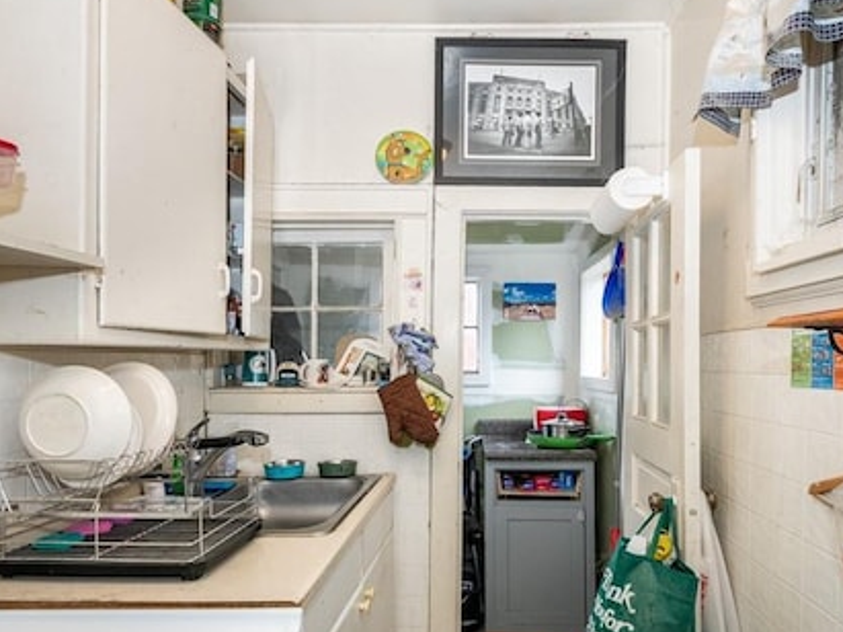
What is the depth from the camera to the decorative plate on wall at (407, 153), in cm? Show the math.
Opposite edges: (374, 157), (434, 157)
Real size across the line of sight ≈ 22.1 cm
Size in pixels = 434 - 374 = 60 px
Focal length ≈ 560 px
Depth = focal length * real size / size in pixels = 560 * 22.1 / 60 = 206.3 cm
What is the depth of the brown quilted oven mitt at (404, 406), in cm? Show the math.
Opposite edges: (407, 373), (425, 447)
Real size across the line of sight ≈ 27.3 cm
Size in pixels = sqrt((425 - 407)^2 + (447 - 373)^2) = 76 px
Depth = focal length * real size / size in pixels = 560 * 27.3 / 76 = 201.2 cm
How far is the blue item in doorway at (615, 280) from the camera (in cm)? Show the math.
Opposite edges: (618, 241), (618, 320)
Real size across the line of sight ≈ 31.0 cm
Size in pixels = 320 - 241 = 79 px
Depth = focal length * real size / size in pixels = 560 * 31.0 / 79 = 219.7 cm
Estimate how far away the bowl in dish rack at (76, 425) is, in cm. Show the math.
Opposite edges: (76, 365), (76, 484)
Real size across the line of sight ≈ 24.2 cm
Size in pixels = 484 - 365 = 119 px
Depth = focal length * real size / size in pixels = 560 * 24.2 / 119 = 113.9 cm
